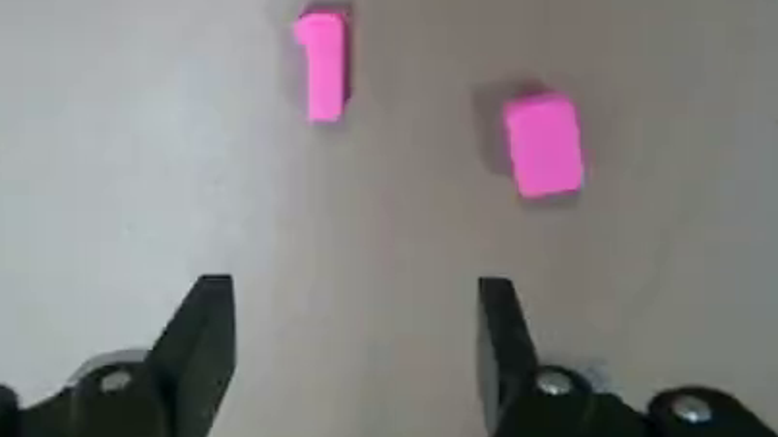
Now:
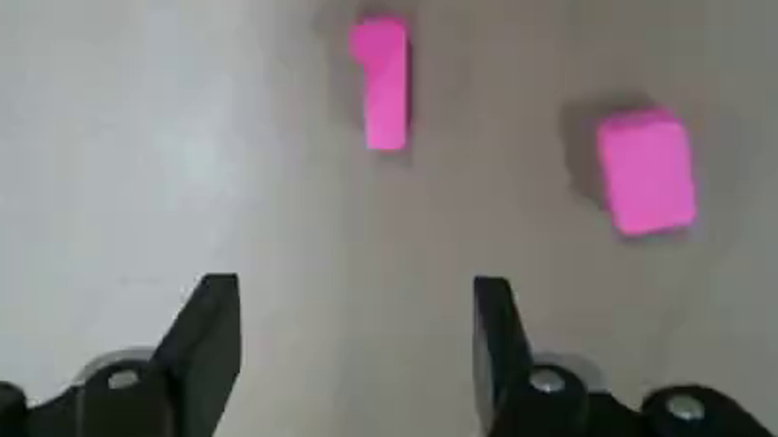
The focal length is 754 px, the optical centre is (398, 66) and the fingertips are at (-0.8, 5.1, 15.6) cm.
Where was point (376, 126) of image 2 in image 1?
[316, 102]
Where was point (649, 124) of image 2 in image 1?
[546, 104]
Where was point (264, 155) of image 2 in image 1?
[221, 129]
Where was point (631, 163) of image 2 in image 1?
[531, 137]
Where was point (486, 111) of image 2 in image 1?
[411, 91]
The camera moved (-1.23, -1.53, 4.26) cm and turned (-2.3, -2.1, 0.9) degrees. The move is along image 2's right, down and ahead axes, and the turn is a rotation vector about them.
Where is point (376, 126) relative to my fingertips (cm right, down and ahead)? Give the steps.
Match in image 1: (316, 102)
Lens distortion: small
Corrected for the turn = (316, 102) rotated by (2.3, 2.1, -0.9) degrees = (344, 73)
Parallax in y = 73 - 126 = -53 px
Pixels from centre = 73 - 66 = 7 px
Depth = (focal length · move down - pixels from centre · move ahead) / parallax = (754 · (-1.53) - 7 · 4.26) / (-53) = (-1153.62 - 29.82) / (-53) = -1183.44 / (-53) = 22.3 cm
Right of the camera = (x - centre x) · depth / focal length = (376 - 398) · 22.3 / 754 = -0.7 cm
Down from the camera = (y - centre y) · depth / focal length = (126 - 66) · 22.3 / 754 = 1.8 cm
Offset = (right, down, depth) - fingertips = (-0.7, 1.8, 22.3) - (-0.8, 5.1, 15.6) = (0.1, -3.3, 6.7) cm
If I closed now, would that point be between the fingertips? no
